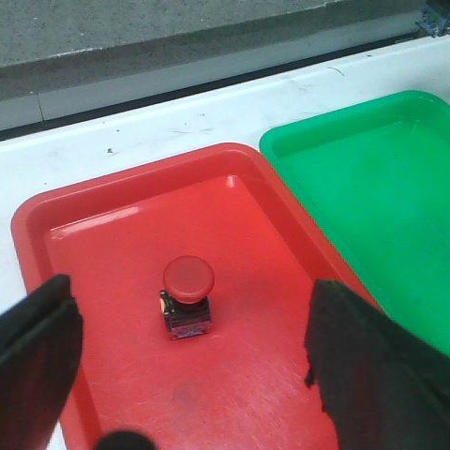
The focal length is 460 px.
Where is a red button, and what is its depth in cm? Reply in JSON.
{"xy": [187, 274], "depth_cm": 33.8}
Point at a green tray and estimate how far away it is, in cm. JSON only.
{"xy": [394, 173], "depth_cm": 52.8}
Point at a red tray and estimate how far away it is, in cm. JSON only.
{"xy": [225, 388], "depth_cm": 36.1}
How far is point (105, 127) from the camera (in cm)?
55.7
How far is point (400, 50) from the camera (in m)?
0.707
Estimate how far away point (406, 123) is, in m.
0.589
